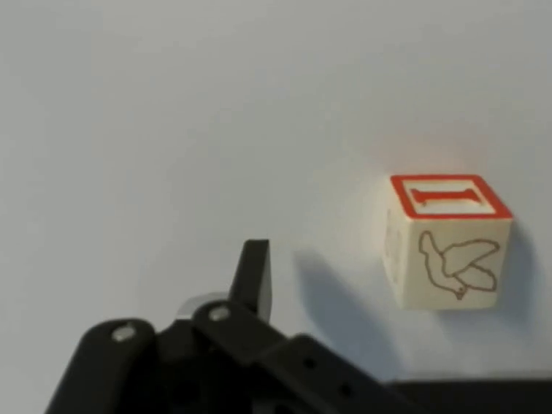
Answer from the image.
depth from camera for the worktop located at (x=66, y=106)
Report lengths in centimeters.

Depth: 15.4 cm.

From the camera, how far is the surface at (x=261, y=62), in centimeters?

14.8 cm or so.

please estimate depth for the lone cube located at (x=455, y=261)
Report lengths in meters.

Depth: 0.141 m.

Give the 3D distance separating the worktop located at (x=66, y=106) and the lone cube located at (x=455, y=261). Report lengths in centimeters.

Around 11.6 cm.

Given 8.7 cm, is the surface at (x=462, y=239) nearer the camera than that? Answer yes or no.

no

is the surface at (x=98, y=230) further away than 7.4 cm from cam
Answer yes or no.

yes

